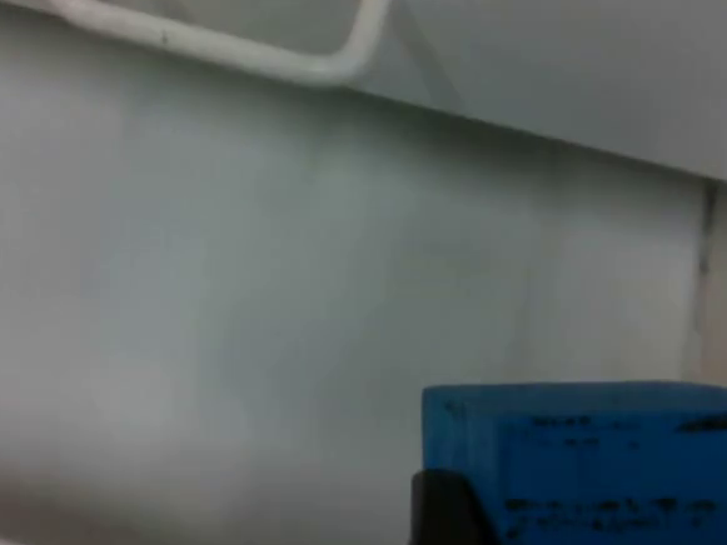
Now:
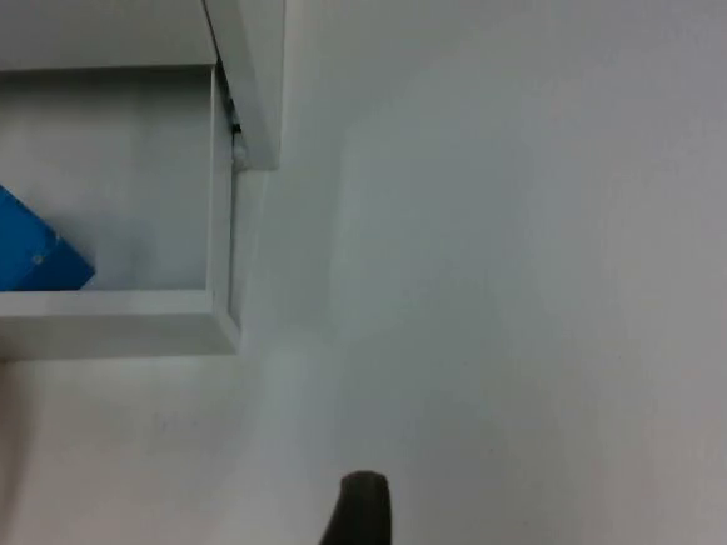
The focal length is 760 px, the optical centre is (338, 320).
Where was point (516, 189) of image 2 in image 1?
out of view
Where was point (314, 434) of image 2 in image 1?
out of view
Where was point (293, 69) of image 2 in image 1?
out of view
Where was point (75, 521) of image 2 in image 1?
out of view
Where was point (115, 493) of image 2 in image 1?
out of view
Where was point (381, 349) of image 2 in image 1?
out of view
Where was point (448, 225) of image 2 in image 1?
out of view
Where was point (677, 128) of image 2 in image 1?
out of view
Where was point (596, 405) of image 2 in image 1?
out of view
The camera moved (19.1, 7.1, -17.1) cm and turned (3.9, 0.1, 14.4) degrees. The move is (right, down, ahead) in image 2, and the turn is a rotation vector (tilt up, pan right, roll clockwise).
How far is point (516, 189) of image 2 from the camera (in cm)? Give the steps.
Match in image 1: out of view, so can't triangulate
Estimated depth ≈ 44.7 cm
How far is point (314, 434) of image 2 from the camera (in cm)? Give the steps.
Match in image 1: out of view, so can't triangulate
Estimated depth ≈ 39.0 cm
